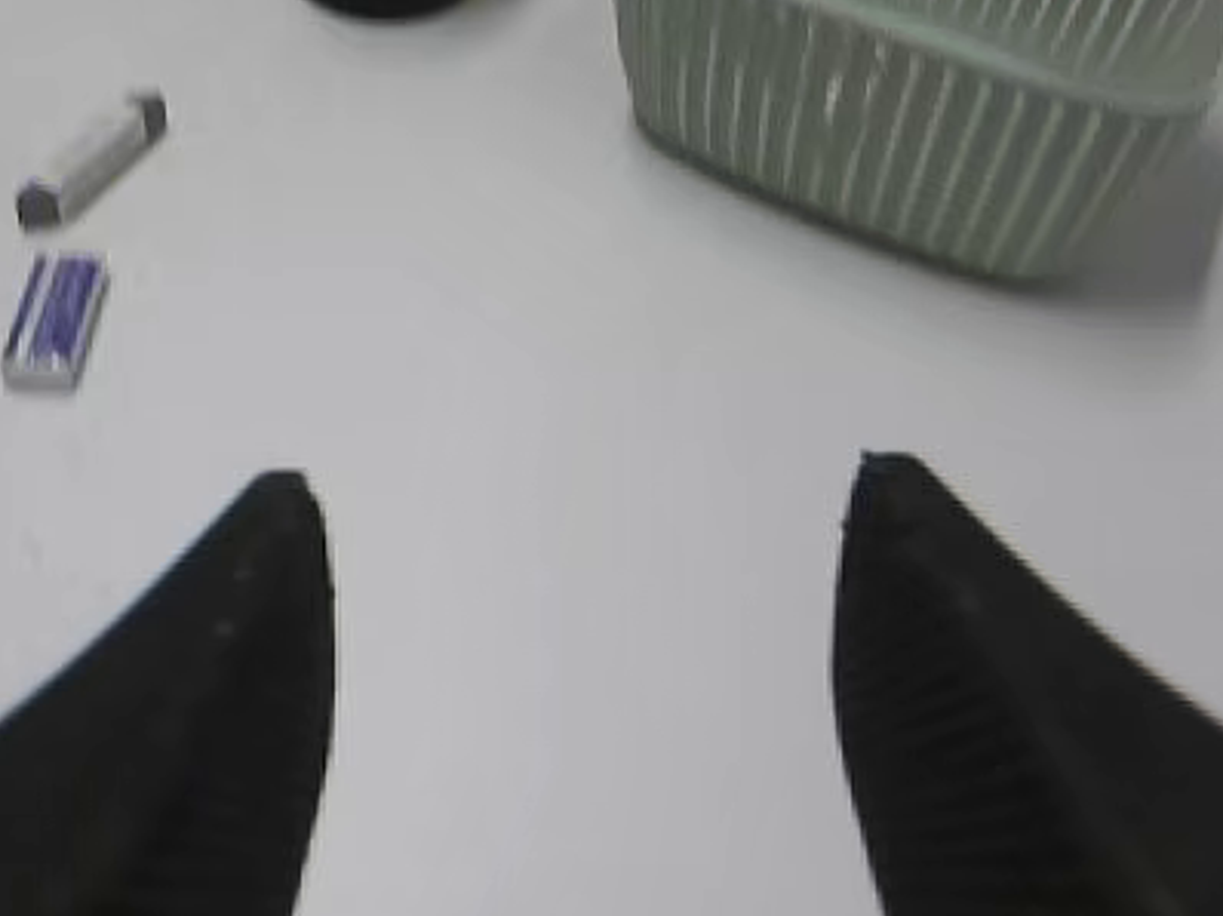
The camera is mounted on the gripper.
the eraser near (44,351) aperture needed: 2.4 centimetres
